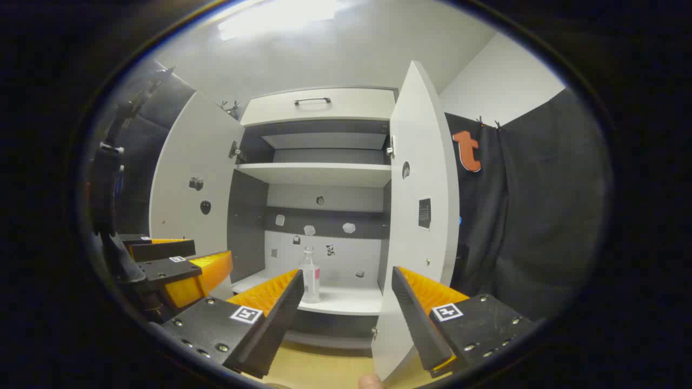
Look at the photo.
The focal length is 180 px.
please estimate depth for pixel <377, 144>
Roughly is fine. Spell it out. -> Sixty-one centimetres
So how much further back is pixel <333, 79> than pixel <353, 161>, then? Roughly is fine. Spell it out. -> Seventy-seven centimetres
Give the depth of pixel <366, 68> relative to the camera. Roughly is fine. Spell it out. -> One hundred twenty-nine centimetres
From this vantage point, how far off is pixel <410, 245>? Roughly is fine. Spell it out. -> Twenty-six centimetres
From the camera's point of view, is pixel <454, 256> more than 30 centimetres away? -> No
